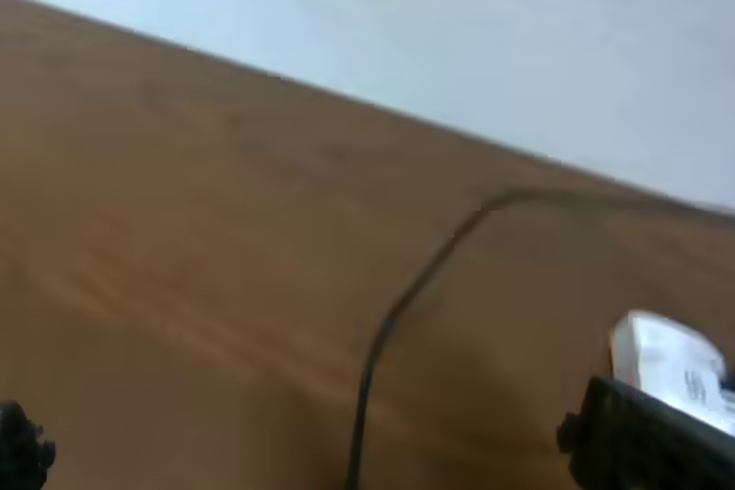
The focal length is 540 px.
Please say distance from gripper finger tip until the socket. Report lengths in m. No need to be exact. 0.30
